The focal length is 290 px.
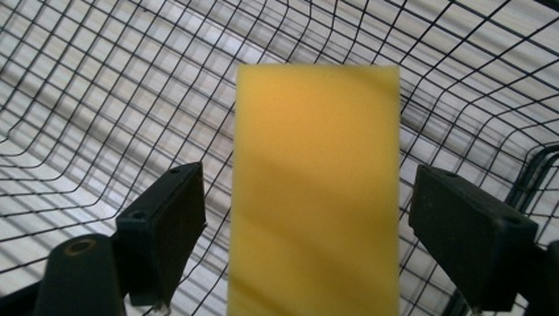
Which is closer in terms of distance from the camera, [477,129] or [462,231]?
[462,231]

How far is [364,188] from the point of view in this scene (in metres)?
0.11

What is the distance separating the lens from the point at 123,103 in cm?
16.0

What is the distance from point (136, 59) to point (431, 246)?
169mm

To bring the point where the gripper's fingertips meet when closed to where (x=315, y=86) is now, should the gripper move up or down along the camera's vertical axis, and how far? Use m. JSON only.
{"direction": "up", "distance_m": 0.036}

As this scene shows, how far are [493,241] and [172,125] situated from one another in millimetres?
146

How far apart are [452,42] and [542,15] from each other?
46 mm

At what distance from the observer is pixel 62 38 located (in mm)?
165

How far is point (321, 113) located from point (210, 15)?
94mm

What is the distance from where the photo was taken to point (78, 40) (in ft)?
0.54

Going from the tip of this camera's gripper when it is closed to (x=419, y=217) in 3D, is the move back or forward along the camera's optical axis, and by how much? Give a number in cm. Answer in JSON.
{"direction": "back", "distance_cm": 2.1}

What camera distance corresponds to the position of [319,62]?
154 mm

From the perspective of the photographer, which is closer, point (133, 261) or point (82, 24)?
point (133, 261)

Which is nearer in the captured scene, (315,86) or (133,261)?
(133,261)

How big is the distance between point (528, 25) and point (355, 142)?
11.9cm

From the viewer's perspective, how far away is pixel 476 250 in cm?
6.7

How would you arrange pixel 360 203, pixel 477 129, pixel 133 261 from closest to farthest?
pixel 133 261
pixel 360 203
pixel 477 129

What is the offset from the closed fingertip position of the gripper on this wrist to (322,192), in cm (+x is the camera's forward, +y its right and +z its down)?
(0.3, 0.9, 0.8)

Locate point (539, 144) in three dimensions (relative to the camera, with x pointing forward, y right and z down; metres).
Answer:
(0.137, 0.126, -0.007)

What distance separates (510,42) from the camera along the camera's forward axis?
0.480 feet

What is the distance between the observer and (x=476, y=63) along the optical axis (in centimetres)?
14.7

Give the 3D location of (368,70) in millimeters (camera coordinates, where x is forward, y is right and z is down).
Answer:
(118, 37, -36)

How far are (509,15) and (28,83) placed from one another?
0.27m

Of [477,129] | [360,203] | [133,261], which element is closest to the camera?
[133,261]

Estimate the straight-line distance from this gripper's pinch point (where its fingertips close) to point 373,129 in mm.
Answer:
35

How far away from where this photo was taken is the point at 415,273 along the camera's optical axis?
0.472 ft

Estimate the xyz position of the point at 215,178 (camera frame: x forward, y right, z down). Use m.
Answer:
(0.153, -0.034, 0.011)
